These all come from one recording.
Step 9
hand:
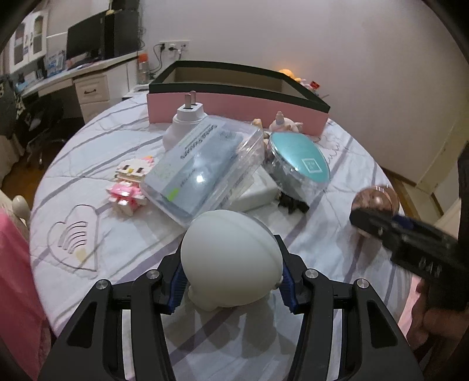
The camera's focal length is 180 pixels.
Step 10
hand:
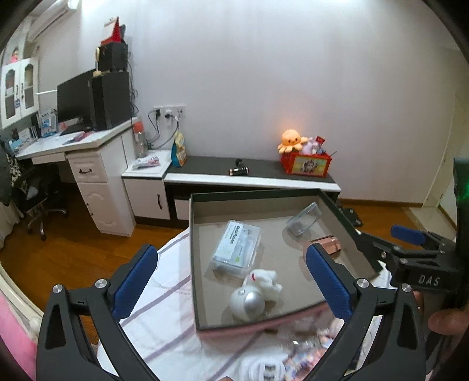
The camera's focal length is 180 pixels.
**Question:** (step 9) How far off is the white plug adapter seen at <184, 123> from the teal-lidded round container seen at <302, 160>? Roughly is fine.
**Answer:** 12 cm

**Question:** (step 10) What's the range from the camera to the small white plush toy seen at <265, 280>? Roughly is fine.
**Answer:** 19 cm

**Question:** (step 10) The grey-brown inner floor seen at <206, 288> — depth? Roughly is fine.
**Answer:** 23 cm

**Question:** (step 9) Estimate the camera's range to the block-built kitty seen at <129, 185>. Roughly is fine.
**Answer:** 13 cm

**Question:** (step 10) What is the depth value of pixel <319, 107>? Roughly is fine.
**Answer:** 111 cm

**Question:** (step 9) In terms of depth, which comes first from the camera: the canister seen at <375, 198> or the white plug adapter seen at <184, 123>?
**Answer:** the canister

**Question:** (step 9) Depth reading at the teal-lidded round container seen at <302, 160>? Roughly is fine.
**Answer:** 14 cm

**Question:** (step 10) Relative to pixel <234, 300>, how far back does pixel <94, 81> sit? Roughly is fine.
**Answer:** 50 cm

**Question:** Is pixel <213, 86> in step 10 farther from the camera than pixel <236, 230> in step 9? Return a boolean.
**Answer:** true

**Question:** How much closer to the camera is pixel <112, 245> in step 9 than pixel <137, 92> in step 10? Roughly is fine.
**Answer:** 94 cm

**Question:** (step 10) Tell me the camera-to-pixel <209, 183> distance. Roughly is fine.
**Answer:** 104 cm

